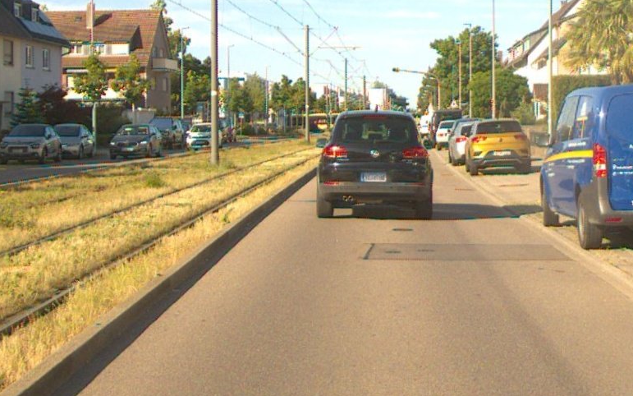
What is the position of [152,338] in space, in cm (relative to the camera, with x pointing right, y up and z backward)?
(-113, -92, -931)

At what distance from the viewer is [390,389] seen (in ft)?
25.2

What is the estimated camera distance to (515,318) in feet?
34.1

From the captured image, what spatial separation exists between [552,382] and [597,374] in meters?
0.44

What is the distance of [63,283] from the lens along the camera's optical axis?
41.0 feet

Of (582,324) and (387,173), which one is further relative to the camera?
(387,173)

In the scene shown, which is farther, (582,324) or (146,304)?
(146,304)

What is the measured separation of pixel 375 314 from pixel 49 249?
5803 millimetres

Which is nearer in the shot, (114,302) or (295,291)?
(114,302)

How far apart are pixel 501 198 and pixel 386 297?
1521cm

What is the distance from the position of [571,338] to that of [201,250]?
19.4 ft

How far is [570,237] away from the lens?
17026 millimetres

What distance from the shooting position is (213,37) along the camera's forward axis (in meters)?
42.6

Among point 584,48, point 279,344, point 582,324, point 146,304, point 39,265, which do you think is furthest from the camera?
point 584,48

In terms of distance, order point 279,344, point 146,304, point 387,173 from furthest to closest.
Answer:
point 387,173
point 146,304
point 279,344

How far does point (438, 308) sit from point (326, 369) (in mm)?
2803

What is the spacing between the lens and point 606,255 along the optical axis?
48.5 ft

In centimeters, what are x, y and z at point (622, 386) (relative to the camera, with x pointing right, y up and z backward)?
(178, -105, -768)

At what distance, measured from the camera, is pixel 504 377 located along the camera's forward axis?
786 cm

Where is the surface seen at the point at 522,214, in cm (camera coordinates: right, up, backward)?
(336, -26, -2152)

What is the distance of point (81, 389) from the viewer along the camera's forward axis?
773 centimetres

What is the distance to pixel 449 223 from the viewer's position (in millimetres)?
19629

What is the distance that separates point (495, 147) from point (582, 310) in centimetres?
2683
